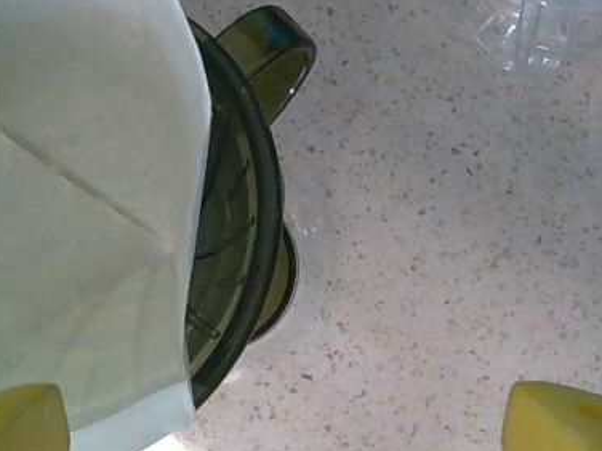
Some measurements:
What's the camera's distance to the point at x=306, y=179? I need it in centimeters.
31.4

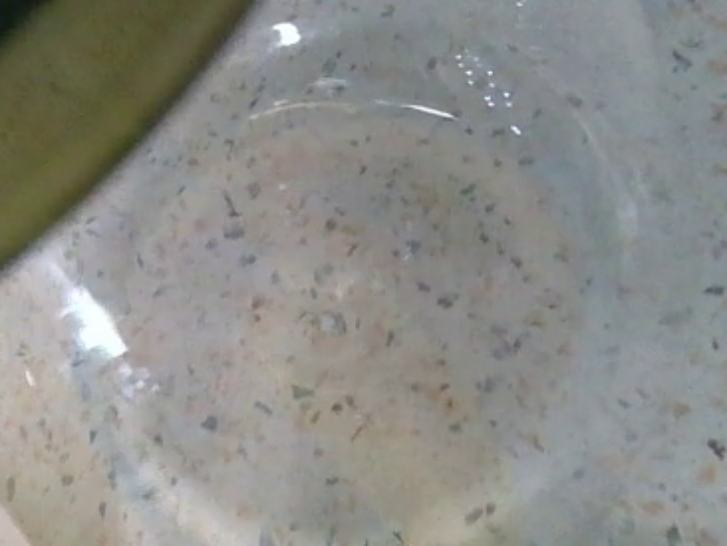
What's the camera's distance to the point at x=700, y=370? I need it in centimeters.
12.2

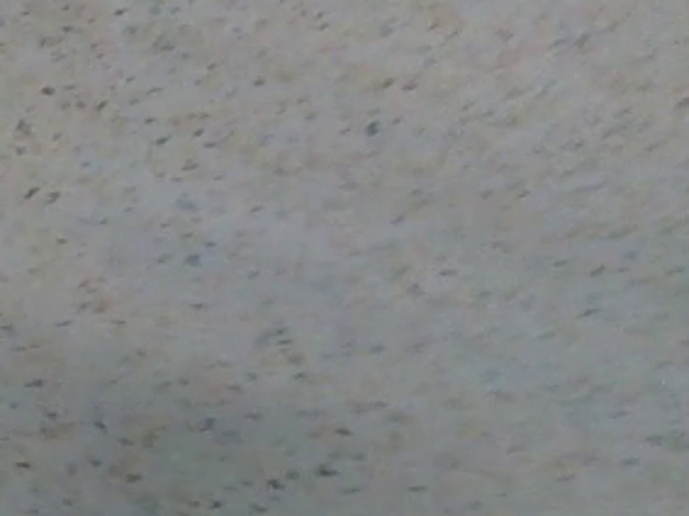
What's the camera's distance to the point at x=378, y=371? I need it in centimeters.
24.3

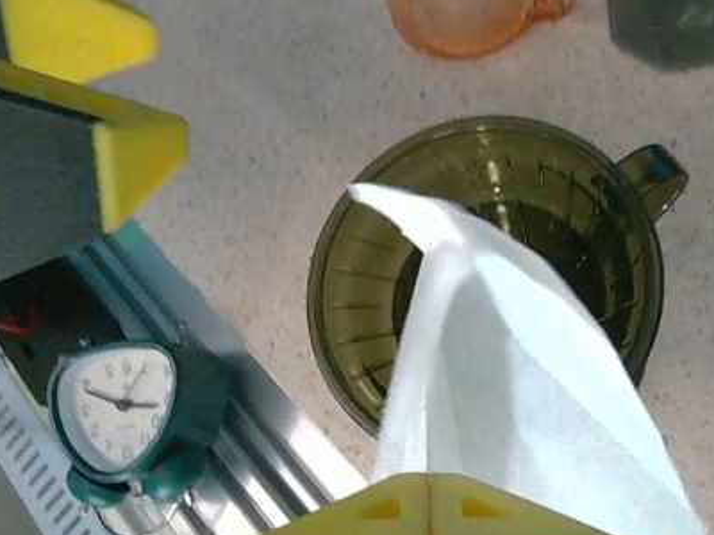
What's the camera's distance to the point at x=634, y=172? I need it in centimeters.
20.3

